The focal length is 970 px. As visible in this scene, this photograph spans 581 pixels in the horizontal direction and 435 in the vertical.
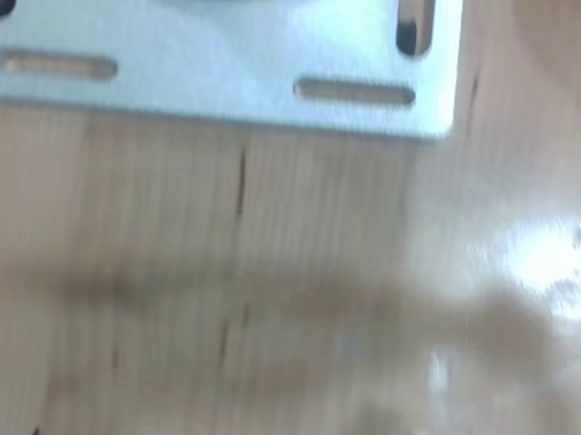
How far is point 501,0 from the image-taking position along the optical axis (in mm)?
261

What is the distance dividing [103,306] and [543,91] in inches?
5.12

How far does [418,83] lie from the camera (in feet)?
0.84

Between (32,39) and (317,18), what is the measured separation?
7.4 centimetres

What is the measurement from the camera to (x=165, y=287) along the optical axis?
25.9 cm

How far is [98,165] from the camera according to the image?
0.857ft

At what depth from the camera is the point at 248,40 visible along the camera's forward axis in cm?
25.7

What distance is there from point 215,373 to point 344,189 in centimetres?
6.0

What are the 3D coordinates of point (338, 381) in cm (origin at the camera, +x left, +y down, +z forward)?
(-1.3, 4.3, 25.6)

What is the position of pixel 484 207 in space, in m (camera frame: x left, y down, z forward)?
(-0.051, -0.003, 0.258)

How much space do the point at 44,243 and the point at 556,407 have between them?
0.14 metres

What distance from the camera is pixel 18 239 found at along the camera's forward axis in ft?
0.86

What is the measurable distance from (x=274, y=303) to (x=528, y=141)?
8.0 cm

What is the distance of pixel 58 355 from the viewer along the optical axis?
25.9 centimetres

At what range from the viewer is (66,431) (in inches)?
10.15

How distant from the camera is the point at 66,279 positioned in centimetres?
26.0

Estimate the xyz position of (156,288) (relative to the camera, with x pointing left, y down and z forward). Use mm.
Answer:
(36, 19, 259)

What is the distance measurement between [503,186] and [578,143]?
0.076ft
